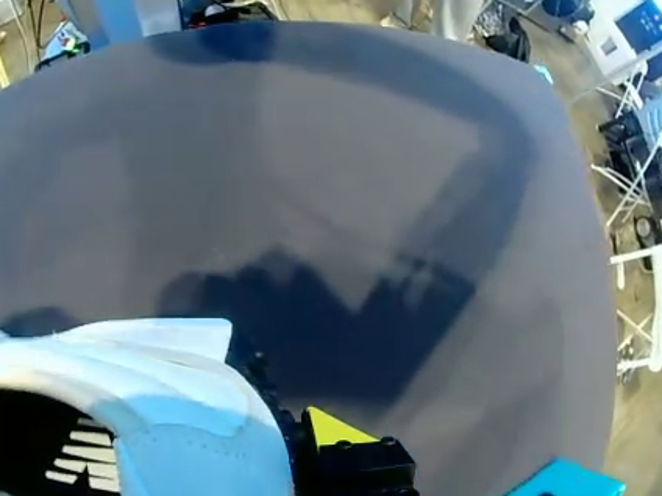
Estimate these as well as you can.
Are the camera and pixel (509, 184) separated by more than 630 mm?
no

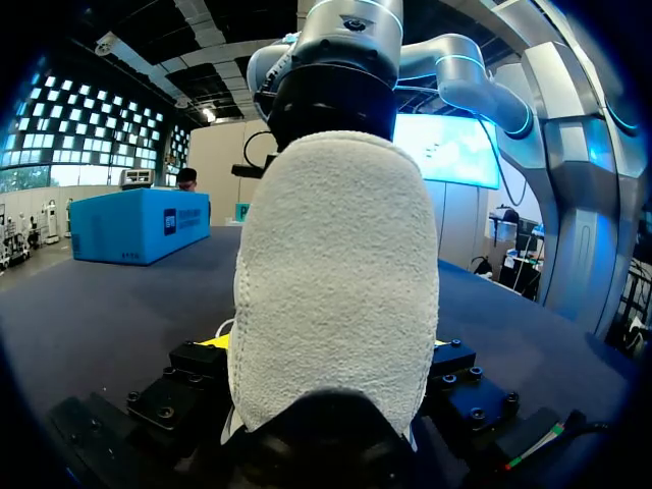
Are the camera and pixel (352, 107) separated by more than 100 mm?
no

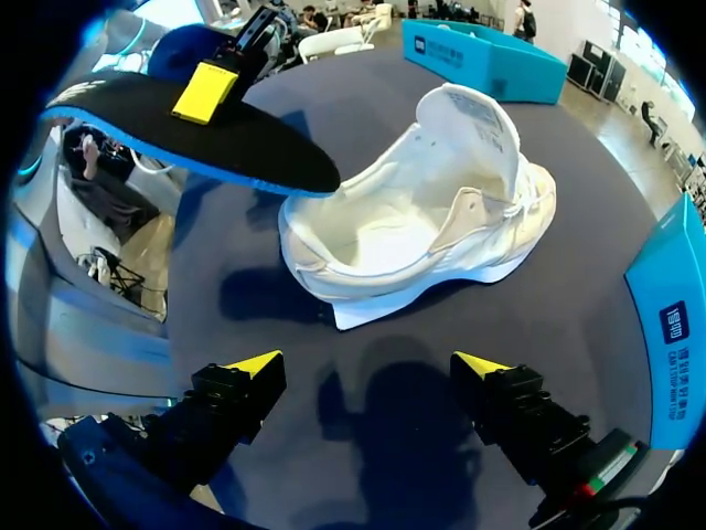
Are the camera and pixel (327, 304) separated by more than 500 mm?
no

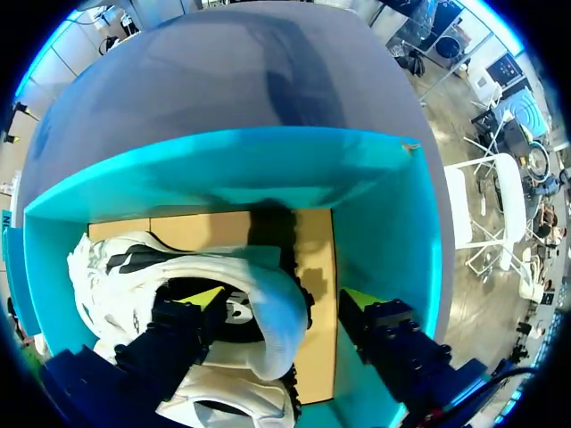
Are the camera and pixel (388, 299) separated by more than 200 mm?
no

